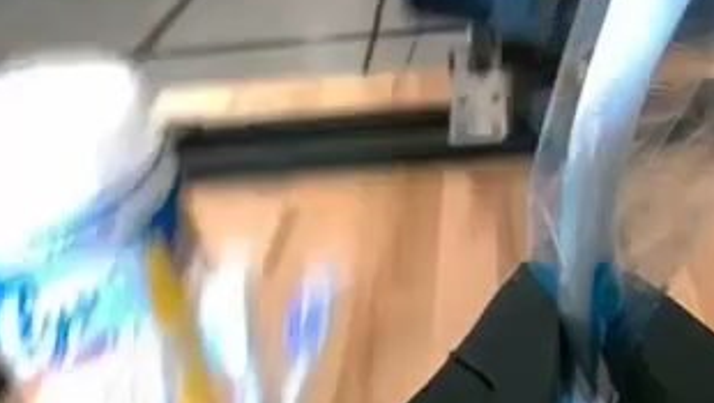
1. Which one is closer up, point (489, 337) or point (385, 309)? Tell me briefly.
Comparing point (489, 337) and point (385, 309), the smaller distance from the camera belongs to point (489, 337).
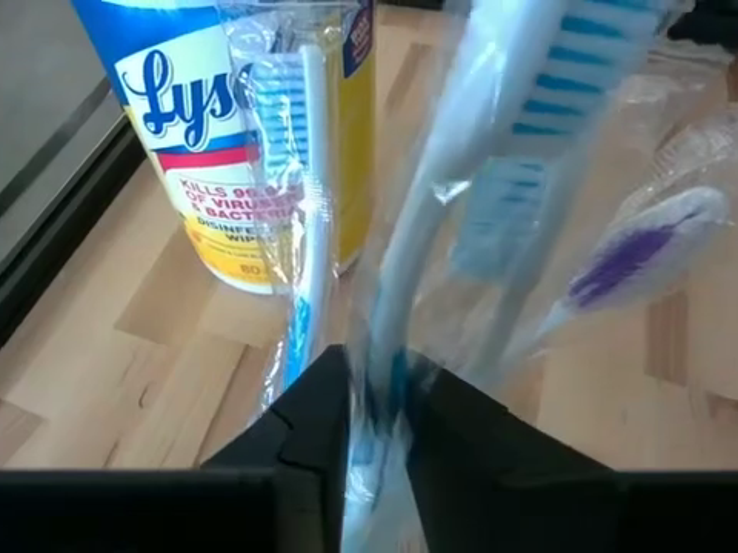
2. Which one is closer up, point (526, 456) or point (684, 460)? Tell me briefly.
Comparing point (526, 456) and point (684, 460), the smaller distance from the camera belongs to point (526, 456).
